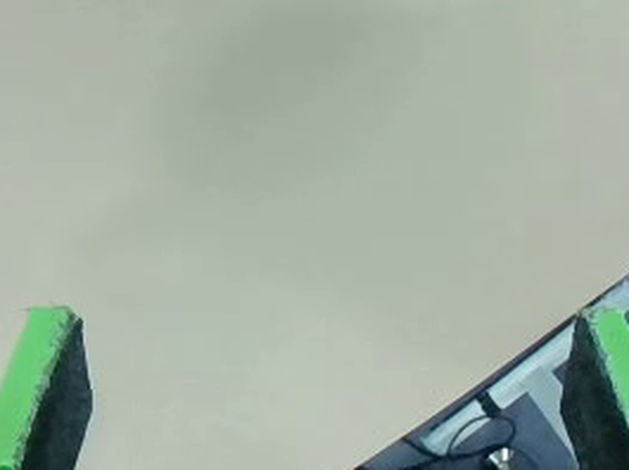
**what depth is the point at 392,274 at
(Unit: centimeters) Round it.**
39cm

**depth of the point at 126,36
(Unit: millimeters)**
315mm

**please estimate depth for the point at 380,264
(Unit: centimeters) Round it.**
39cm

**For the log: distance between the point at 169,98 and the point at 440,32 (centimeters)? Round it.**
11cm

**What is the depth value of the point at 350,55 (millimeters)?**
339mm

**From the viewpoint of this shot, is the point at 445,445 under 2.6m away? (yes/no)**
Yes

